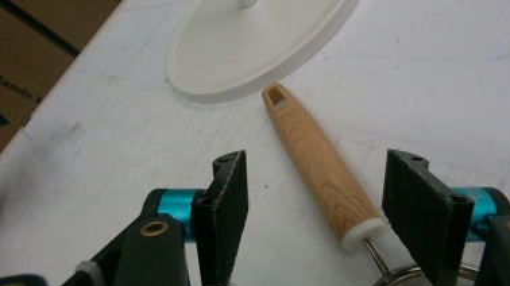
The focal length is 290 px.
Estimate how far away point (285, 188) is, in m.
0.17
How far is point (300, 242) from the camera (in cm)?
14.8
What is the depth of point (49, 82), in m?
1.60
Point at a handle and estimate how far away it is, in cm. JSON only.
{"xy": [350, 212], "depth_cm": 12.7}
